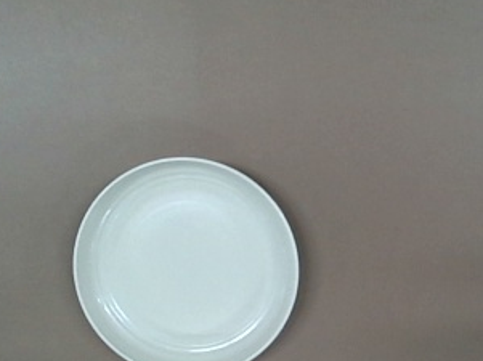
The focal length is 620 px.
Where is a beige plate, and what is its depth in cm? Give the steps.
Position in the image: (188, 268)
Edges: (73, 267), (299, 267)
Size in pixels = 299 - 73 = 226 px
Physical size ≈ 20.0 cm
Distance = focal length · physical size / size in pixels = 620 · 20.0 / 226 = 54.9 cm
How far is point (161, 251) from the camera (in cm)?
56.1
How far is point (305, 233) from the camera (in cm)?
56.1
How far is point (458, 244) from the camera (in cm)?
55.9
